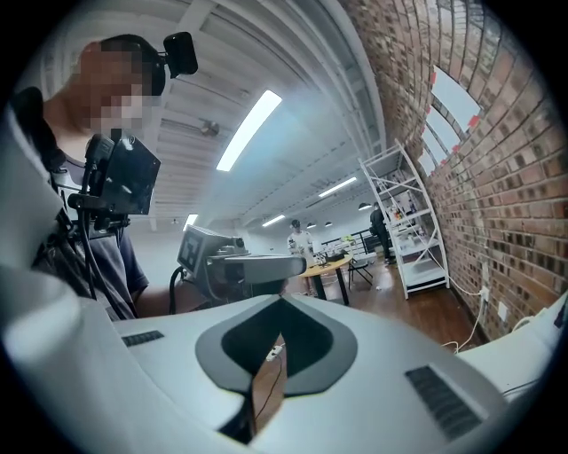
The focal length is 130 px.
Which sits further from the lens, point [278, 191] or point [186, 152]? Answer: Point [278, 191] is further.
Which sits further from the lens, point [266, 185] or point [313, 152]? Answer: Point [266, 185] is further.
Which sits further from the lens, point [308, 189] or point [287, 169]? Answer: Point [308, 189] is further.
